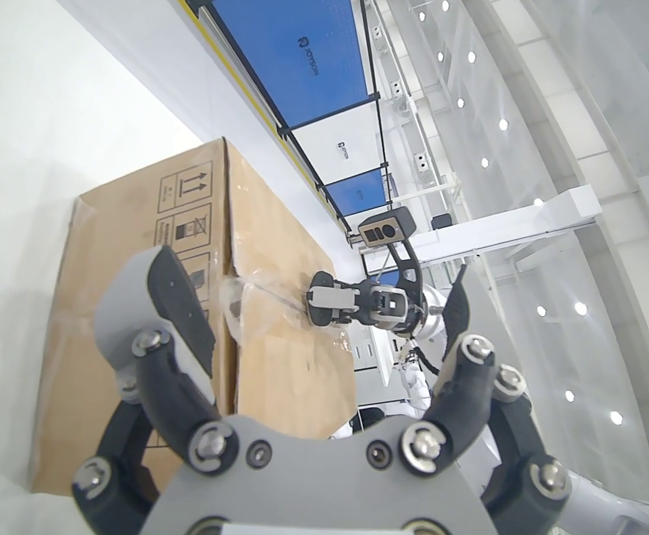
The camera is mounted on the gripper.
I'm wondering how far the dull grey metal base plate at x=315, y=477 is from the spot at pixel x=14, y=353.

25 centimetres

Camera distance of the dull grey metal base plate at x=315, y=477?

6 centimetres

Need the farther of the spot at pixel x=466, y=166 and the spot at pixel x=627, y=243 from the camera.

the spot at pixel x=466, y=166

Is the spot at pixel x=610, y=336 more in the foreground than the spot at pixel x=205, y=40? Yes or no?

no

